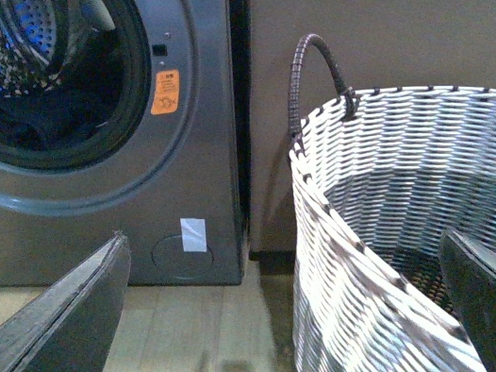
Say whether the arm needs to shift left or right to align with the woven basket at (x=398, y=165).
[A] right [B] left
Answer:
[A] right
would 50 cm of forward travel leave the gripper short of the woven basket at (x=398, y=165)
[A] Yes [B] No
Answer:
[B] No
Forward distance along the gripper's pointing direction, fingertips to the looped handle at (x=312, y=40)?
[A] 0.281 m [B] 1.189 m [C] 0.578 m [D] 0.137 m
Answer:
[A] 0.281 m
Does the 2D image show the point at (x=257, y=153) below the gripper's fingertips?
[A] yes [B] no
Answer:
[B] no
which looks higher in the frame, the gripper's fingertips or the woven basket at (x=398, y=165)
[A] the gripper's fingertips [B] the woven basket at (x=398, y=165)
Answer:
[B] the woven basket at (x=398, y=165)
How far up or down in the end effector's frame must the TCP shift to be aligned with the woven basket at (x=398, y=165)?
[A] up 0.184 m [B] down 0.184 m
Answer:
[B] down 0.184 m
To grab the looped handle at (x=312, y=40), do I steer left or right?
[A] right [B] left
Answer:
[A] right
